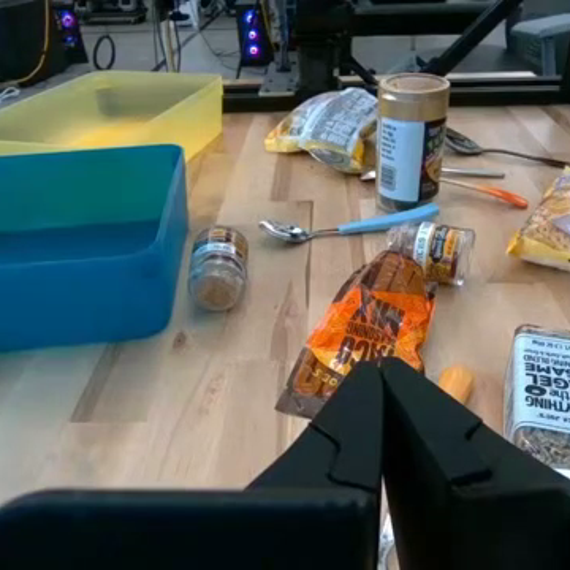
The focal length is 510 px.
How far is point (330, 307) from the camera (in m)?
0.33
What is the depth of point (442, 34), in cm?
115.4
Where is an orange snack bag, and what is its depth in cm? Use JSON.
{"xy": [364, 323], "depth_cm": 31.5}
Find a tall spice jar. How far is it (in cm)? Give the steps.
Pixel: (412, 140)
Edges: (413, 73), (413, 206)
Size in pixels = 206 - 73 = 133 px
Actual size ≈ 11.2 cm
Depth = focal length × actual size / size in pixels = 510 × 11.2 / 133 = 42.9 cm
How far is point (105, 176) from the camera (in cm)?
44.2
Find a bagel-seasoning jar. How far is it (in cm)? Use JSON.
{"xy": [562, 402], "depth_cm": 23.3}
